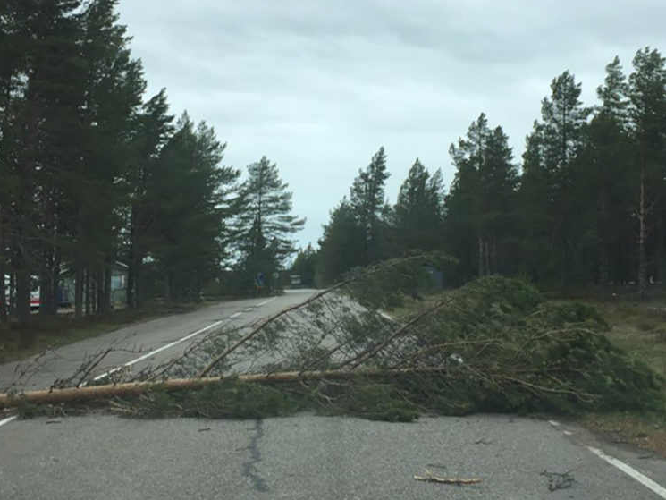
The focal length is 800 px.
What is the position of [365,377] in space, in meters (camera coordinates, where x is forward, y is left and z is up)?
(11.12, -0.45, -1.77)

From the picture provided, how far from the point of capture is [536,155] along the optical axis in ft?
208

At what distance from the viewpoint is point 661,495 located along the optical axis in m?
6.47

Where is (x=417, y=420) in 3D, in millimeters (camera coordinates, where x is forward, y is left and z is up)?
(10249, -1092, -2194)

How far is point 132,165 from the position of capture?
4115 centimetres

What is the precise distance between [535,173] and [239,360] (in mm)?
53213

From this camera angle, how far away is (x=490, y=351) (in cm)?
1108

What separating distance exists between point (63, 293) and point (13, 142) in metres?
45.3

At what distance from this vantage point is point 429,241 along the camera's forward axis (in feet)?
253

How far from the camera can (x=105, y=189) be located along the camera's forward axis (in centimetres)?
3025

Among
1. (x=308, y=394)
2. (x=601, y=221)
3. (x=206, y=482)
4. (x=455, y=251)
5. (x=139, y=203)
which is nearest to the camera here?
(x=206, y=482)

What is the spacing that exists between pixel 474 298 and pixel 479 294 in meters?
0.10

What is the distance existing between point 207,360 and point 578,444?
541 centimetres

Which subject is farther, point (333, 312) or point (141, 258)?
point (141, 258)

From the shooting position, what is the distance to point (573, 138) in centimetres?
6091

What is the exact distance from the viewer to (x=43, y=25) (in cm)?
2885

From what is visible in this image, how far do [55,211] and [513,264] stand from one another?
4950 centimetres

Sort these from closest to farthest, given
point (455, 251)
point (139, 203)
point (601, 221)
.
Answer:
point (139, 203) → point (601, 221) → point (455, 251)

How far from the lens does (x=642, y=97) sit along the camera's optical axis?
54075mm

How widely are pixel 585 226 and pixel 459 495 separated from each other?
57.7 metres

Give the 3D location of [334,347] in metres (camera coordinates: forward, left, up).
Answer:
(11.60, -0.03, -1.42)

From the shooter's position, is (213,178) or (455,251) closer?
(213,178)

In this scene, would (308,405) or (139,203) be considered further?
(139,203)
